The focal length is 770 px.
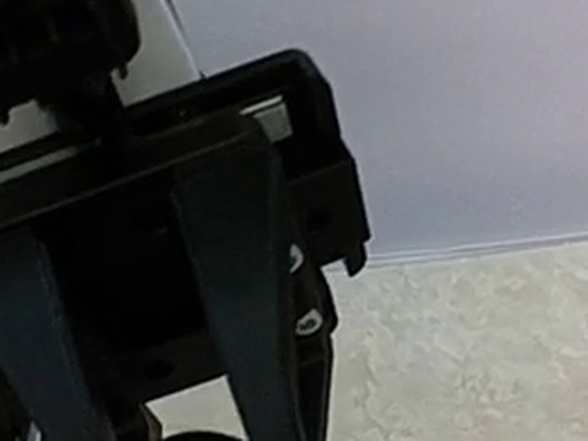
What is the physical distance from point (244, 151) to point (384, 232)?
52.9 centimetres

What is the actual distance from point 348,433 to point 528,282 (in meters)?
0.20

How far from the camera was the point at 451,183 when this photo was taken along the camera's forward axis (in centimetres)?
63.3

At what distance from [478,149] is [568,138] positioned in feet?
0.27

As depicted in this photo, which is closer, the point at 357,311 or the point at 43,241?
the point at 43,241

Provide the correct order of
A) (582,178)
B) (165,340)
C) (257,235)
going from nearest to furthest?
(257,235), (165,340), (582,178)

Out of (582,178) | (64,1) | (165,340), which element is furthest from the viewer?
(582,178)

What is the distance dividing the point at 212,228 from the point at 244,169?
0.50 inches

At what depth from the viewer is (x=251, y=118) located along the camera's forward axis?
15.2 centimetres

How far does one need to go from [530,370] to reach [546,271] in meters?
0.10

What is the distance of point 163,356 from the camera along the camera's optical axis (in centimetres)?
17.5

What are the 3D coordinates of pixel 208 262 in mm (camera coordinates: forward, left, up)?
(134, 15, -7)

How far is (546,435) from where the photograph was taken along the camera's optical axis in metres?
0.48

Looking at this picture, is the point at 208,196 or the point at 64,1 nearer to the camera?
the point at 64,1

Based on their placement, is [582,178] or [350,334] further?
[582,178]

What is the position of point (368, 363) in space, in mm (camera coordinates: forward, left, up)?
(543, -53, -103)

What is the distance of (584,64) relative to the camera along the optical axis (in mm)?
571

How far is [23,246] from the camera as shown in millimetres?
138

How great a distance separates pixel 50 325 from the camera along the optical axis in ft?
0.43

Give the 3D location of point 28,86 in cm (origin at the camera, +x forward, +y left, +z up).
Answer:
(11.8, 4.3, 2.1)

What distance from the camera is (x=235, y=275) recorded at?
0.13m

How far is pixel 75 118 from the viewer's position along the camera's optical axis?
16.0 centimetres

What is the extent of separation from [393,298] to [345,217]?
42.1 cm
